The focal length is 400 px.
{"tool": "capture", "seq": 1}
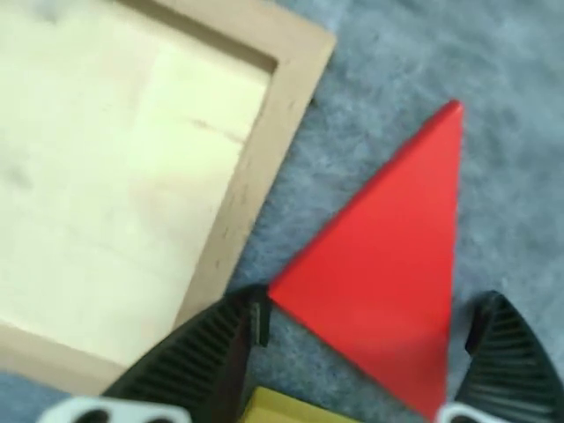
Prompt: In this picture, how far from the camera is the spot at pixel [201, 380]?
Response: Around 8.3 centimetres

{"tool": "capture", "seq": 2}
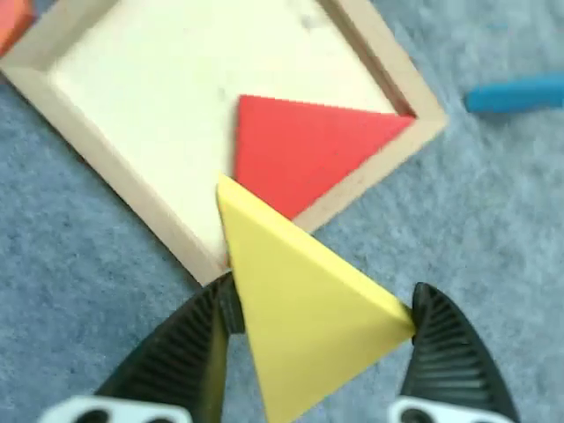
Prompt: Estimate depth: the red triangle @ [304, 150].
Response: Around 15.3 centimetres

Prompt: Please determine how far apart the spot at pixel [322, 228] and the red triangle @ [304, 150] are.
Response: Around 3.6 centimetres

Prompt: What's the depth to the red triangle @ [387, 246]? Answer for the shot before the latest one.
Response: Around 9.9 centimetres

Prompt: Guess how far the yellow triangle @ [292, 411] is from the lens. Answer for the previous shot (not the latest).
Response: Around 12.0 centimetres

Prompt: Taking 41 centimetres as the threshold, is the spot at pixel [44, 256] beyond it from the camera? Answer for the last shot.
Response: No

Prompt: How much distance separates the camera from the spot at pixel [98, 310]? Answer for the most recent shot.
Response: Around 17.3 centimetres

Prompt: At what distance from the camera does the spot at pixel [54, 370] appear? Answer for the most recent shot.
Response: Around 17.8 centimetres

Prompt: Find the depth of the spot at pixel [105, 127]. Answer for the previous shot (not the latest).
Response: Around 9.8 centimetres

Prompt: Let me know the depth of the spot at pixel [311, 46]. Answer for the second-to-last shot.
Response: Around 8.4 centimetres

